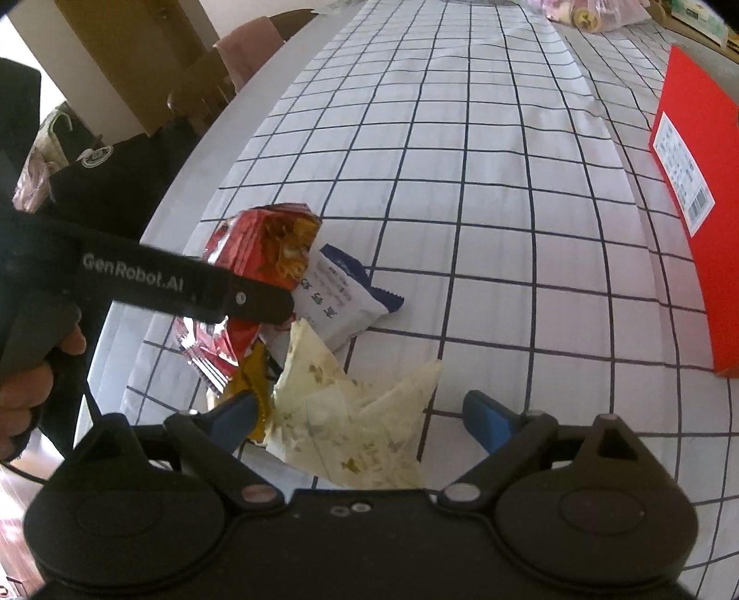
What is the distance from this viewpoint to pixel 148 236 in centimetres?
29.0

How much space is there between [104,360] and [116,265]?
0.223 m

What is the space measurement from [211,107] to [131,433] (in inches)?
29.73

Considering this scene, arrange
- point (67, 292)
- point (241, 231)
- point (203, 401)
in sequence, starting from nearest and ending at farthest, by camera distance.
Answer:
point (67, 292), point (241, 231), point (203, 401)

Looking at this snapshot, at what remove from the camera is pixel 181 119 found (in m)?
0.532

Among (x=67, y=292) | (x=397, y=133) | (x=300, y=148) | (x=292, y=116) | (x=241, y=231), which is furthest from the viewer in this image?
(x=292, y=116)

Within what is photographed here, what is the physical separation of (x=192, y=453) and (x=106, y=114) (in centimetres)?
213.9

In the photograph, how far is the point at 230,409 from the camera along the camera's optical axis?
0.105m

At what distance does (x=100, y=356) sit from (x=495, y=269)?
0.318m

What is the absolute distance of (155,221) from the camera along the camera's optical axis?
29.8 cm

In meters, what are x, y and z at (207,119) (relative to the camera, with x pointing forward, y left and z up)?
(0.588, 0.327, 0.410)

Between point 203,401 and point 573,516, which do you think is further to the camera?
point 203,401

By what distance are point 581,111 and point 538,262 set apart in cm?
18.6

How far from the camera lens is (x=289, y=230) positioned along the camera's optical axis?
16.7 centimetres

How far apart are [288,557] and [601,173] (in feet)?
0.905

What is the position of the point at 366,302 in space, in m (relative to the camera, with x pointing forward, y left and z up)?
(0.176, -0.002, 0.006)

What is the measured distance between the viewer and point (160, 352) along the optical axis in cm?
21.8

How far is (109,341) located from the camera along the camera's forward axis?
24.2 cm

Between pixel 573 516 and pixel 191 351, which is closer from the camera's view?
pixel 573 516

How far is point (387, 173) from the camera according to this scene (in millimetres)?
236

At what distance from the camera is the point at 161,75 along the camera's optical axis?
1.559 meters

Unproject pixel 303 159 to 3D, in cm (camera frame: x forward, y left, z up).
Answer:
(26.9, 5.1, 13.1)

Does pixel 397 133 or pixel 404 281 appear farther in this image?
pixel 397 133
